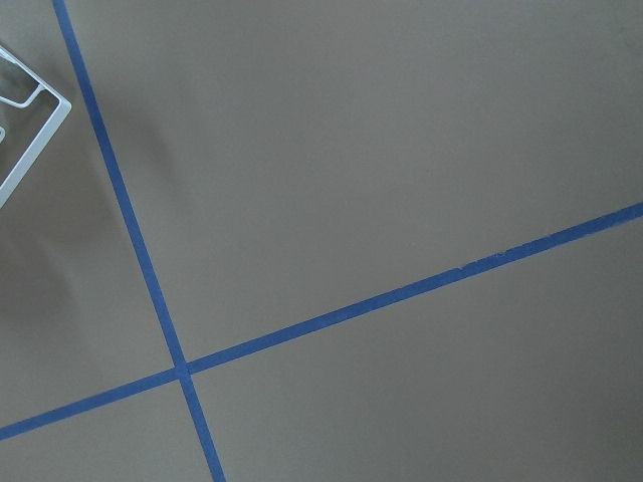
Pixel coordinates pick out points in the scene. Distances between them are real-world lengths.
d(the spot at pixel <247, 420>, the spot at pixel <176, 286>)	12.1 cm
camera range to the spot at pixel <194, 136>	37.8 cm
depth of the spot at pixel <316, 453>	36.5 cm
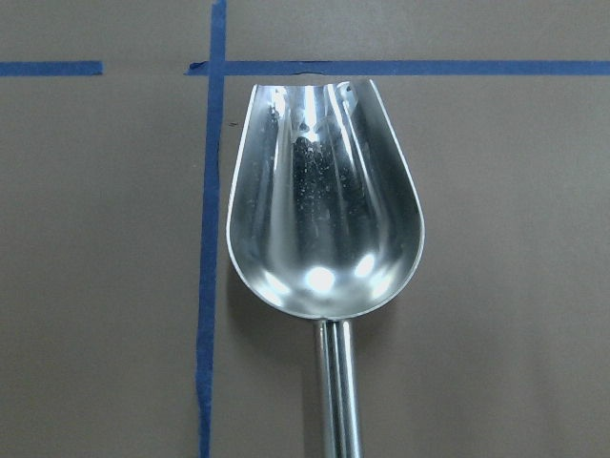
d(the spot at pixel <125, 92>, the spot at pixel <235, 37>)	7.8 cm
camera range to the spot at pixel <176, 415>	24.4 cm
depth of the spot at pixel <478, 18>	28.8 cm
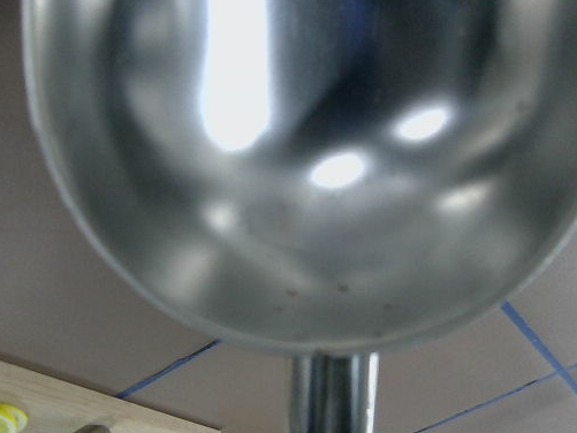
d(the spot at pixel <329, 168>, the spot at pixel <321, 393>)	4.5 cm
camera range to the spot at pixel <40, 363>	44.2 cm
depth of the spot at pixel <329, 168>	11.0 cm
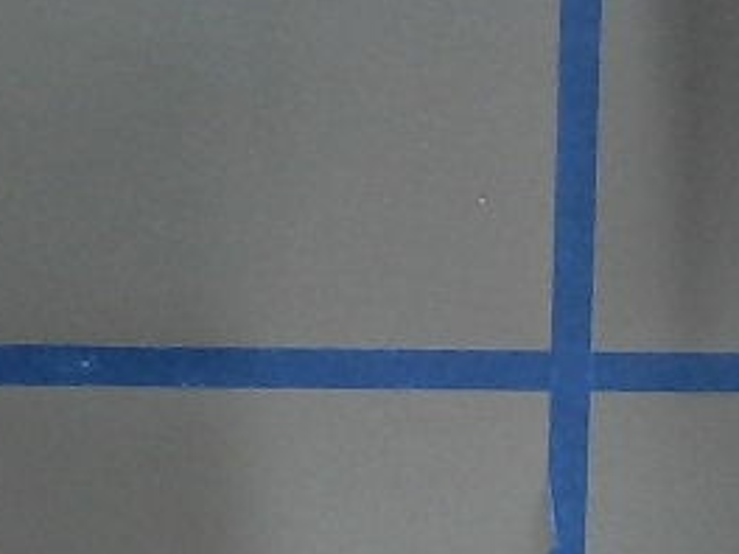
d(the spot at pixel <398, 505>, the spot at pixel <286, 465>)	2.9 cm
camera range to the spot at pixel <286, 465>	31.9 cm
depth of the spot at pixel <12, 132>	32.3 cm
